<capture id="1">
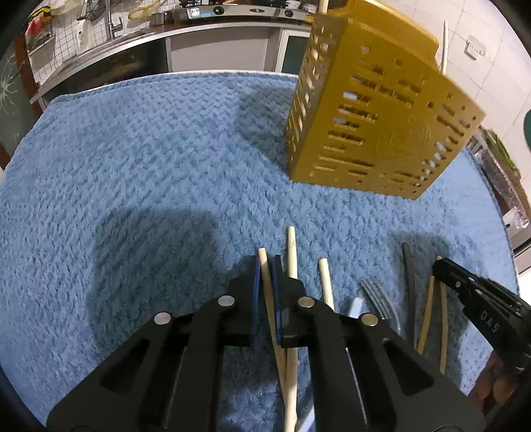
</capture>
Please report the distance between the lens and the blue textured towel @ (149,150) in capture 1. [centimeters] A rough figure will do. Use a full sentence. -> The estimated depth of the blue textured towel @ (149,150) in capture 1 from the camera is 16 cm.
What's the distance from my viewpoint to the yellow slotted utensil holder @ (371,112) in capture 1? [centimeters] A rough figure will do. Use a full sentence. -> The depth of the yellow slotted utensil holder @ (371,112) in capture 1 is 11 cm.
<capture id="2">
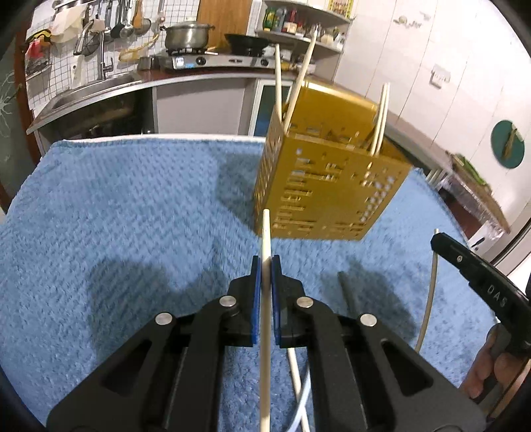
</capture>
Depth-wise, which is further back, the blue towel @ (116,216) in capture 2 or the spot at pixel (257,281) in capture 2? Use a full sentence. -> Comparing how far the blue towel @ (116,216) in capture 2 and the spot at pixel (257,281) in capture 2 are from the camera, the farther is the blue towel @ (116,216) in capture 2.
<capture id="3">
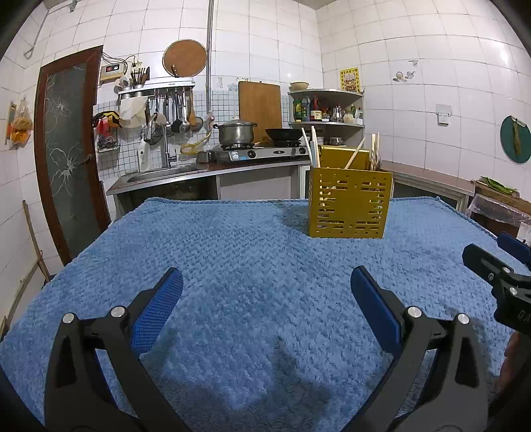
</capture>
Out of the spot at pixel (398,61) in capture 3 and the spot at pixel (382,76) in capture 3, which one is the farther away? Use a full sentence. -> Of the spot at pixel (398,61) in capture 3 and the spot at pixel (382,76) in capture 3, the one farther from the camera is the spot at pixel (382,76) in capture 3.
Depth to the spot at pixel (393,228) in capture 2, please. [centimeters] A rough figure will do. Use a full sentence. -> Looking through the camera, the spot at pixel (393,228) in capture 2 is about 30 cm away.
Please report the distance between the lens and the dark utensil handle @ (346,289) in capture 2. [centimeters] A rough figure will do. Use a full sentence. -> The estimated depth of the dark utensil handle @ (346,289) in capture 2 from the camera is 21 cm.
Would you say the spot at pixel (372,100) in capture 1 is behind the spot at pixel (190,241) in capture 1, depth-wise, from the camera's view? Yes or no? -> no
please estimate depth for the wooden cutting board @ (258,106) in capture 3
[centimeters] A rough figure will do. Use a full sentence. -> The camera depth at the wooden cutting board @ (258,106) in capture 3 is 166 cm.
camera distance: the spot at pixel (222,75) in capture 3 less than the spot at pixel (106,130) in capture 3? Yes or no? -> no
